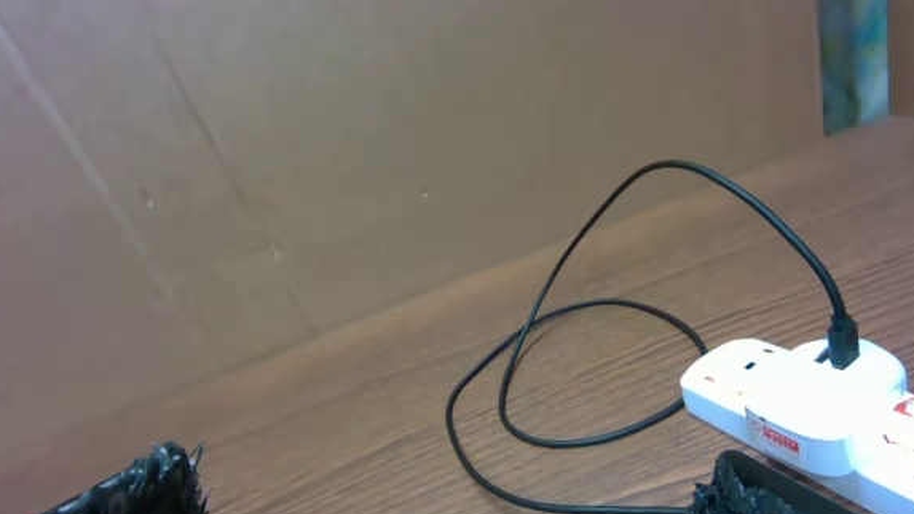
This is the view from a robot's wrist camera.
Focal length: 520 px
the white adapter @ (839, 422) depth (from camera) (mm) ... 233
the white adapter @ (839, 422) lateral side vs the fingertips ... right
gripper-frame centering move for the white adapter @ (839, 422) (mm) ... right 172 and down 82
